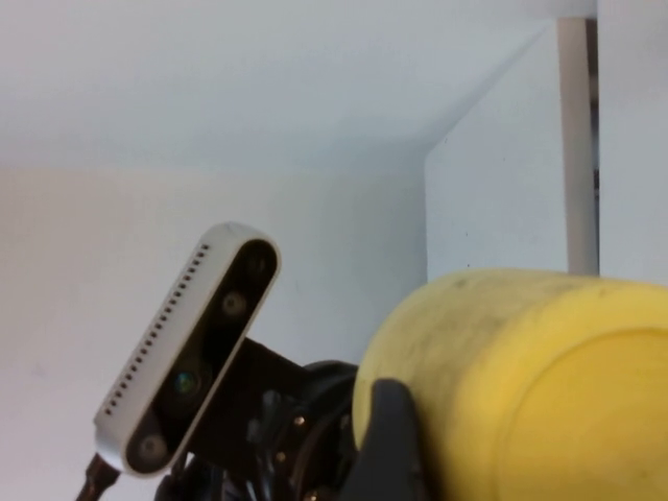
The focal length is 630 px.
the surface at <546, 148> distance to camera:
741 millimetres
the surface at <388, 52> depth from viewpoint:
792 millimetres
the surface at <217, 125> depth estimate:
1001 millimetres
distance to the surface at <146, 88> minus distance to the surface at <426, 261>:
-382 millimetres
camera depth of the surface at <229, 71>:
828 millimetres
